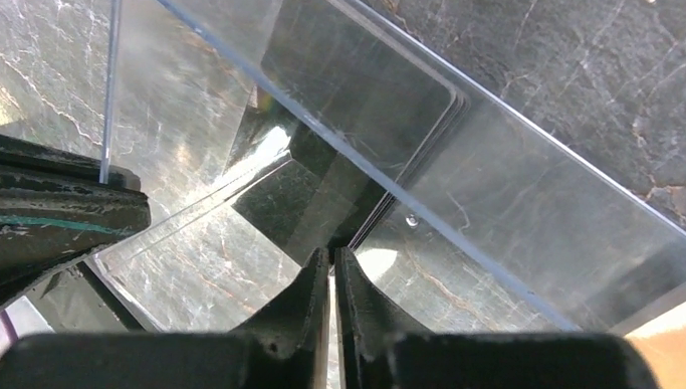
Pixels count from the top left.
**Report the depth value at pixel column 349, row 274.
(A) 4.4 in (B) 2.8 in**
A

**How far is it from pixel column 671, row 384 over to pixel column 349, row 274?
(A) 6.1 in (B) 15.5 in (C) 3.8 in (D) 9.7 in**
C

**Does pixel column 646, row 215 lie farther from the camera than pixel column 200, row 308?
(A) Yes (B) No**
B

**Can you tell how far pixel column 588, row 36 is from the camera?
(A) 2.1 in (B) 3.9 in**
B

**Between pixel column 318, row 154 and pixel column 646, row 215, what's the distance?
(A) 1.6 in (B) 3.8 in (C) 2.4 in**
B

